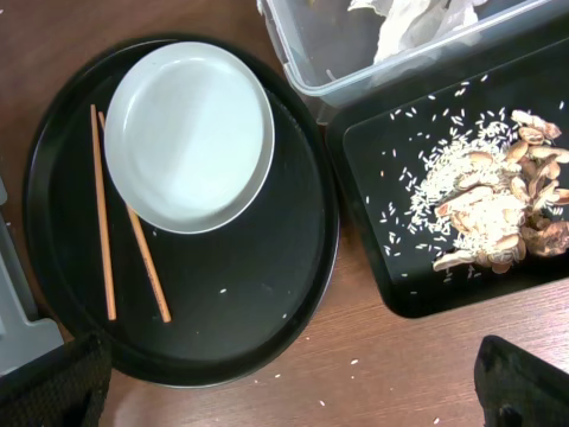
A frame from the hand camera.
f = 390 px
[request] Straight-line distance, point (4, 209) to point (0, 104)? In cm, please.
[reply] Somewhere around 12.8 cm.
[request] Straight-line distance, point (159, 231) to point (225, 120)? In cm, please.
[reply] Somewhere around 14.1 cm.
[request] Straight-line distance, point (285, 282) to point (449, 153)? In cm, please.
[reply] Somewhere around 19.7 cm.
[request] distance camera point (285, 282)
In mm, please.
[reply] The camera is 386 mm from point (285, 282).
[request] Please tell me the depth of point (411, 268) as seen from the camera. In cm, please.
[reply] About 35.6 cm.
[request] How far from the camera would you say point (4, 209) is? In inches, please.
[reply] Roughly 18.7 in from the viewpoint.
